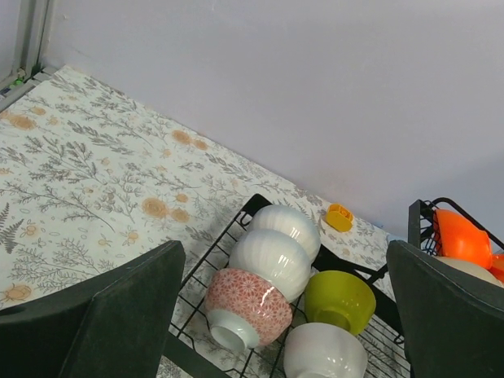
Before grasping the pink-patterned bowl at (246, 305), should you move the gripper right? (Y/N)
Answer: N
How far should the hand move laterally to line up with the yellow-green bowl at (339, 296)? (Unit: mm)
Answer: Right 71 mm
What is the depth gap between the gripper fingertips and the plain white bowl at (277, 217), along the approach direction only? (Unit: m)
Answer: 0.228 m
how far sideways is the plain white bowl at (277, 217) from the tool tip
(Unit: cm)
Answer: Left 2.0 cm
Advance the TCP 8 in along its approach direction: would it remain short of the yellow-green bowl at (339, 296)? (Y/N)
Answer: N
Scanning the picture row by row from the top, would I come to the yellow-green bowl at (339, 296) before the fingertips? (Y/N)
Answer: N
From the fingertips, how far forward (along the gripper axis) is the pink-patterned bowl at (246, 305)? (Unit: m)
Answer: 0.079 m
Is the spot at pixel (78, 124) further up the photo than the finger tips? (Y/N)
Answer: Y
